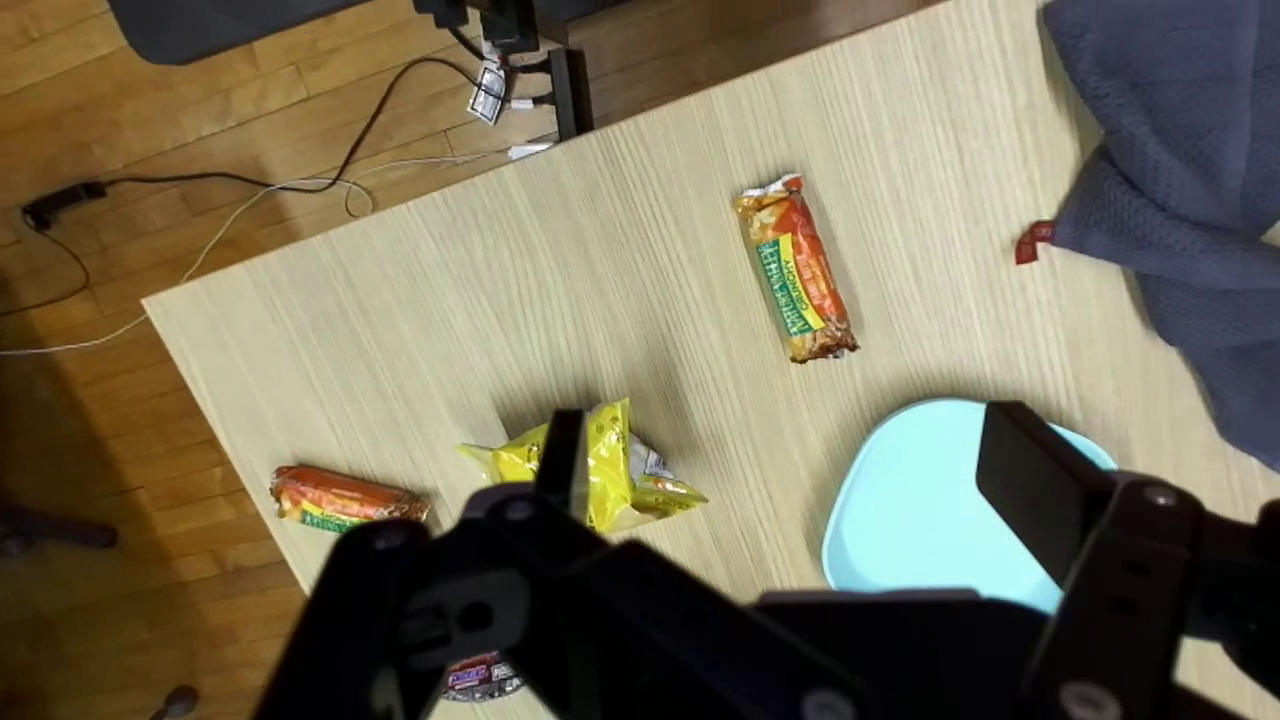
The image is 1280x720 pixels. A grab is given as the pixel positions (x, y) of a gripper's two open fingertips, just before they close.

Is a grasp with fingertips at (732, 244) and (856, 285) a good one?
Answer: Yes

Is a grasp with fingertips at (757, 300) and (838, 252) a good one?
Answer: Yes

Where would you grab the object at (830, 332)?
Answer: [[750, 286], [841, 254]]

